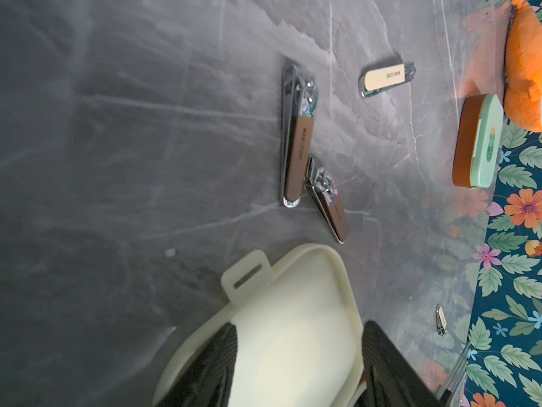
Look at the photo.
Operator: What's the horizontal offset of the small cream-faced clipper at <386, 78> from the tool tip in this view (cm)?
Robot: Something like 5.5 cm right.
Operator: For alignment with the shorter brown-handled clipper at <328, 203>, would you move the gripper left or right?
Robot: It's right for the shorter brown-handled clipper at <328, 203>.
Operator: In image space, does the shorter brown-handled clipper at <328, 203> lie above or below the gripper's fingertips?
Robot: In the shot, the shorter brown-handled clipper at <328, 203> is above the gripper's fingertips.
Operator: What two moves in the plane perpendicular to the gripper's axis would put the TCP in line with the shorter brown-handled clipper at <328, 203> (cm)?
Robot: To center the shorter brown-handled clipper at <328, 203> on the tool axis, the gripper moves 1.3 cm right and 3.2 cm up.
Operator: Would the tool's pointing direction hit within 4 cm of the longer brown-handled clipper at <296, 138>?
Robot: no
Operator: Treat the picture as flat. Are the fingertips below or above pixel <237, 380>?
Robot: The fingertips appear above pixel <237, 380> in the picture.
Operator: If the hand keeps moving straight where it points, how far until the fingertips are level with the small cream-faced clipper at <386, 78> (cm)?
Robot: The small cream-faced clipper at <386, 78> is 10.7 cm ahead.
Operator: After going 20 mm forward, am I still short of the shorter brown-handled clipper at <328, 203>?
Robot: yes
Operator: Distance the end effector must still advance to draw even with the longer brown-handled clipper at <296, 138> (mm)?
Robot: Around 42 mm forward.
